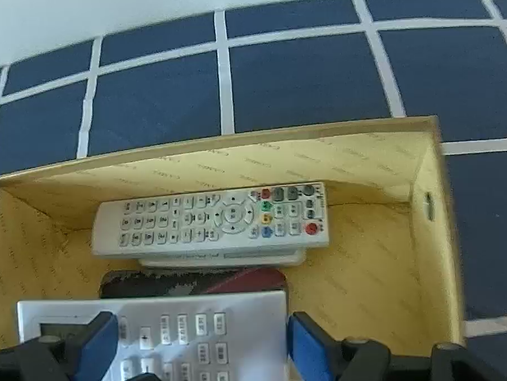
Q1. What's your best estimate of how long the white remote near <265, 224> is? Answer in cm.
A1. 17.5 cm.

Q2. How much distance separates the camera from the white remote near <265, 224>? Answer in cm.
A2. 28.1 cm.

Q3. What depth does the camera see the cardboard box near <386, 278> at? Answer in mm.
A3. 284 mm.

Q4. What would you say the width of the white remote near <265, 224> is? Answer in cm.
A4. 5.4 cm.

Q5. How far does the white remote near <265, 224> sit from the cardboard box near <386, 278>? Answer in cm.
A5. 10.2 cm.

